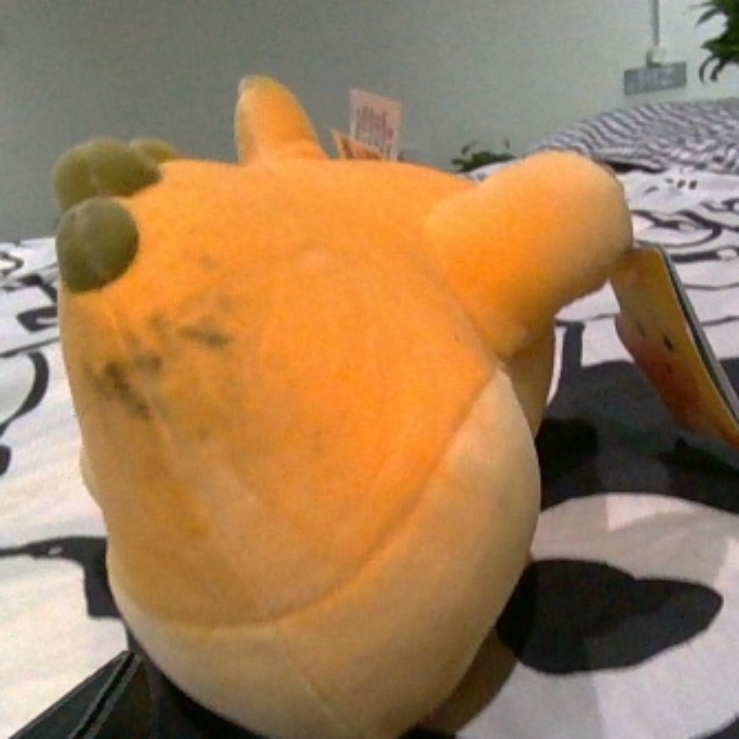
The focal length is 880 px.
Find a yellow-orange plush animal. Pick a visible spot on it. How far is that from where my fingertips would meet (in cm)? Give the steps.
Where the fingertips would meet: at (499, 687), depth ≈ 10.0 cm
Yellow-orange plush animal: at (309, 338), depth ≈ 15.9 cm
Ahead = object depth − fingertip depth = 15.9 − 10.0 = 5.9 cm
Right of the fingertips ≈ -3.0 cm
Down from the fingertips ≈ -5.0 cm
Straight-line distance = √(ahead² + right² + down²) = √(5.9² + (-3.0)² + (-5.0)²) = 8.3 cm
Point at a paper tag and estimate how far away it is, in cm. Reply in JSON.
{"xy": [658, 325], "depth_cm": 26.9}
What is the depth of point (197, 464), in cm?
14.6
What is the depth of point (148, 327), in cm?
15.1
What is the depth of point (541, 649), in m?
0.214
